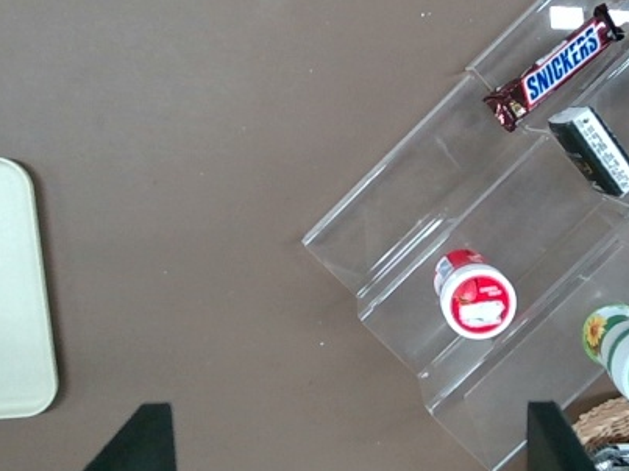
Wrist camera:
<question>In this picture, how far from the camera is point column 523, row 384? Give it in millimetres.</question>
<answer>Looks like 536 mm.</answer>
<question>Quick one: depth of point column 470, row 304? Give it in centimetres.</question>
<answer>Somewhere near 39.6 cm.</answer>
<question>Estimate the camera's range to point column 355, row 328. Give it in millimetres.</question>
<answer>Somewhere near 632 mm.</answer>
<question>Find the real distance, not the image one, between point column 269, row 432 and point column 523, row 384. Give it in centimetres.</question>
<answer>roughly 26.8 cm</answer>
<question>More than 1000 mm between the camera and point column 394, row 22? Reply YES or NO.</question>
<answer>NO</answer>
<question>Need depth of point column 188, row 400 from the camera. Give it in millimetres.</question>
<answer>Around 660 mm.</answer>
